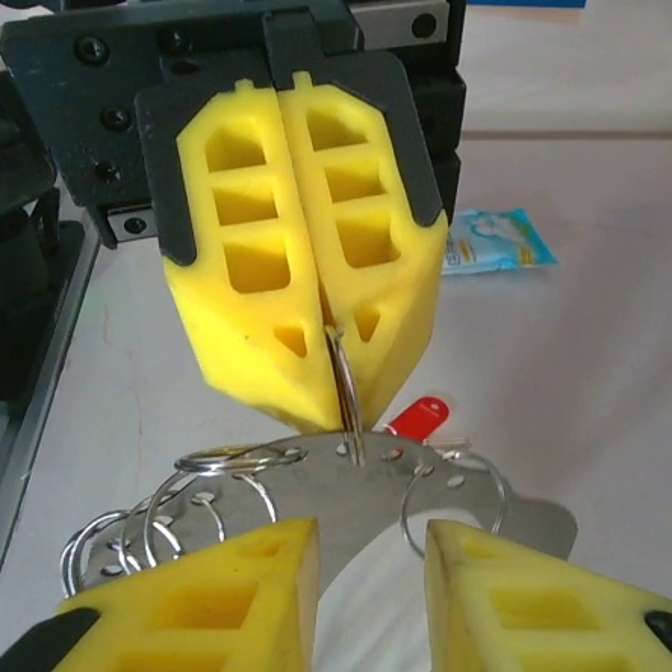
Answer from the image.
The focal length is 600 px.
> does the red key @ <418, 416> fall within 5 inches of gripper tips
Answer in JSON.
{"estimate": false}
